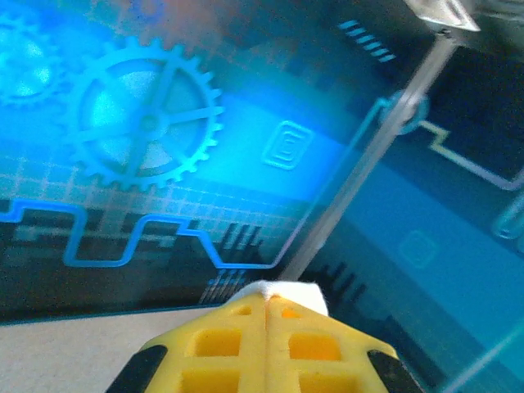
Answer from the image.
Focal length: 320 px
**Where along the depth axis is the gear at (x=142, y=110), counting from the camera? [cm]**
Looks like 55.1cm.

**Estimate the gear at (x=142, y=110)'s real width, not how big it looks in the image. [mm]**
It measures about 251mm.

